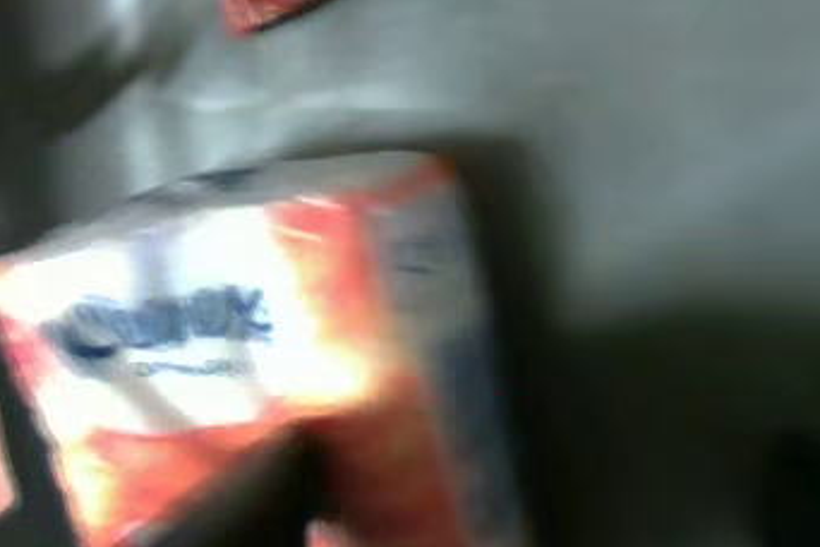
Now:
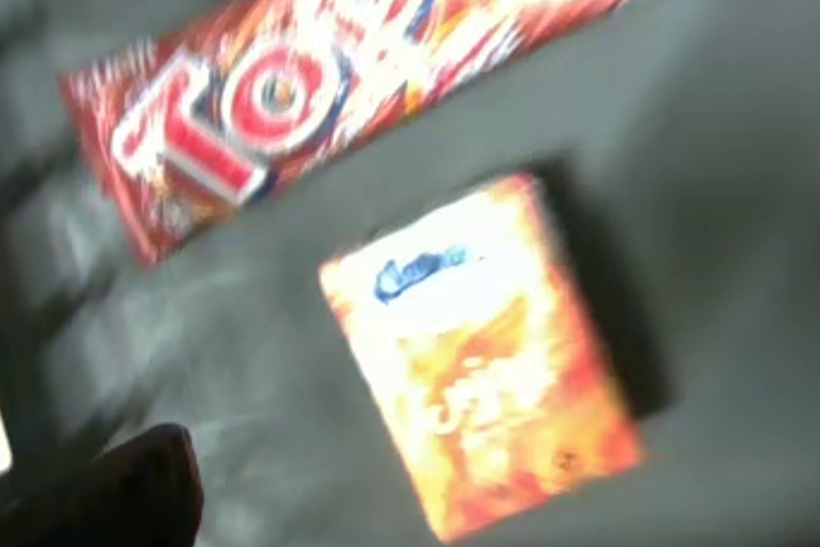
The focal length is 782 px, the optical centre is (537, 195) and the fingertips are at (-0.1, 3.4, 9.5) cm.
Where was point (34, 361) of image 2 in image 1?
[41, 155]
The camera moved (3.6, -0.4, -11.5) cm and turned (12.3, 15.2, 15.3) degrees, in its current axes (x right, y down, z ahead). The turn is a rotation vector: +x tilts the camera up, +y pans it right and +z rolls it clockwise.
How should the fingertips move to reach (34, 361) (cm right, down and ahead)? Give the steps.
Same point in image 1: (41, 155)
Lens distortion: small
With the camera's turn undone = (41, 155) rotated by (-12.3, -15.2, -15.3) degrees = (-309, 541)
Disparity in x = -309 - 34 = -343 px
Pixels from centre = -309 - 537 = -846 px
Depth = (focal length × move right - pixels from centre × move ahead) / disparity = (782 × 3.6 - (-846) × (-11.5)) / (-343) = (2815.2 - 9729) / (-343) = -6913.8 / (-343) = 20.2 cm
Right of the camera ≈ -13.2 cm
Down from the camera ≈ 4.3 cm
Offset = (right, down, depth) - fingertips = (-13.2, 4.3, 20.2) - (-0.1, 3.4, 9.5) = (-13.1, 0.9, 10.7) cm
Between the fingers? no
